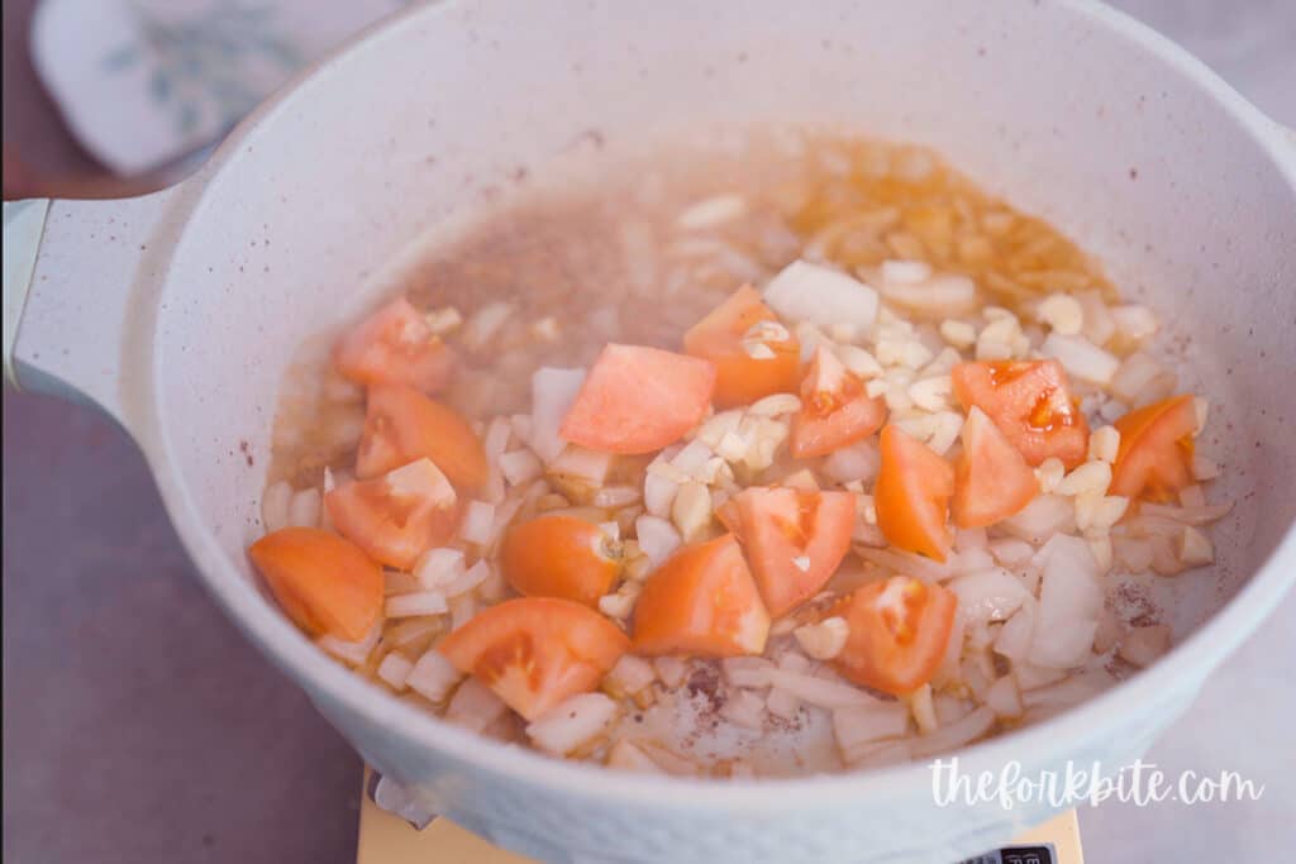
Estimate depth: the point at (1200, 142).
Estimated at 40.9 cm.

How far is the point at (747, 696) from me, looking through this camera?
I'd estimate 38.3 cm.

Find which of the point at (906, 29) and the white onion piece at (1067, 604) lies farther from the camera.
The point at (906, 29), I'd say.

